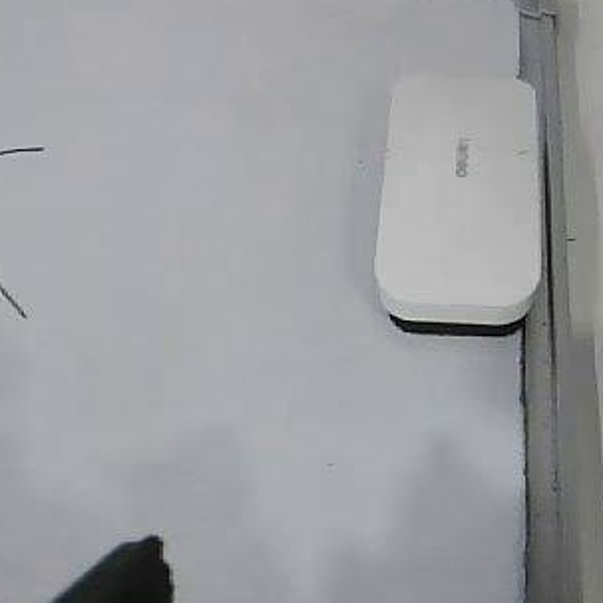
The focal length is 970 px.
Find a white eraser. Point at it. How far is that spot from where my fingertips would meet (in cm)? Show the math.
Where the fingertips would meet: at (413, 600), depth: about 12.1 cm
White eraser: at (460, 221), depth: about 37.0 cm
Ahead = object depth - fingertip depth = 37.0 - 12.1 = 24.9 cm
Right of the fingertips: about 1.6 cm
Down from the fingertips: about -9.1 cm
Total distance = sqrt(ahead^2 + right^2 + down^2) = sqrt(24.9^2 + 1.6^2 + (-9.1)^2) = 26.6 cm
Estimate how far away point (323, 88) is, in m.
0.457
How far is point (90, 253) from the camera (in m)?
0.392
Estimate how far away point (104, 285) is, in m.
0.382
